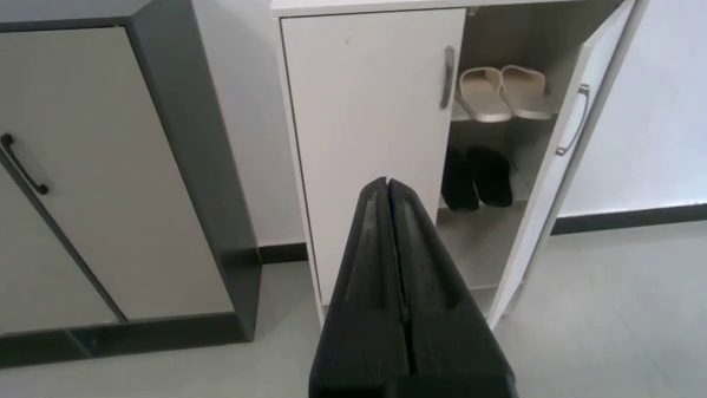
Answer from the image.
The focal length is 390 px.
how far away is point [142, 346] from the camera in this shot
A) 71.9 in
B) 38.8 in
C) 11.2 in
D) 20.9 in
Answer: B) 38.8 in
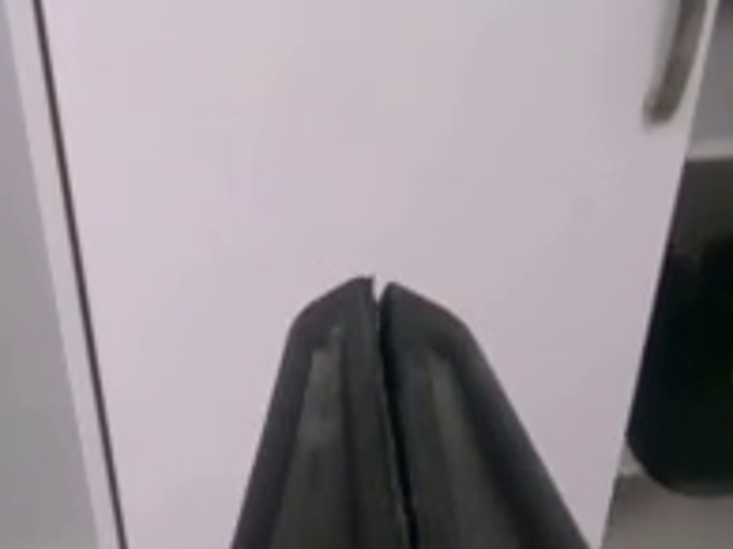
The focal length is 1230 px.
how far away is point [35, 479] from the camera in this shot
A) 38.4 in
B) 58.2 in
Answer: A) 38.4 in
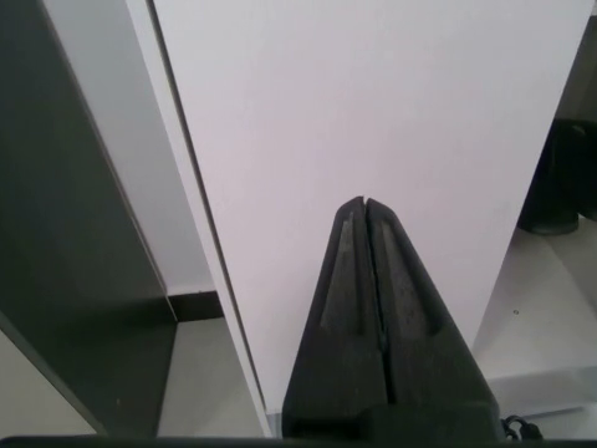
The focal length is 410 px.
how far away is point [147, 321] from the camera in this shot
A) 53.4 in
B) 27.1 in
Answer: B) 27.1 in
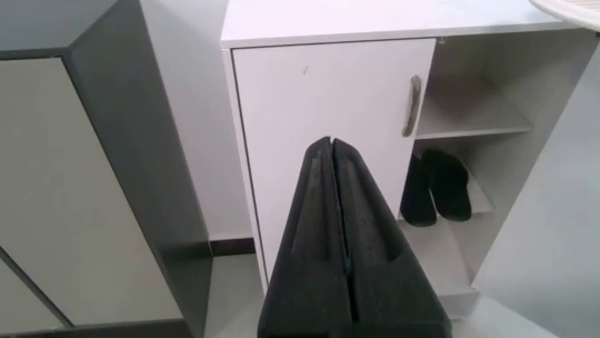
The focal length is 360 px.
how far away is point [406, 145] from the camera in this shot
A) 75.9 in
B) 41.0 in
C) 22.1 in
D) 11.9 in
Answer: C) 22.1 in
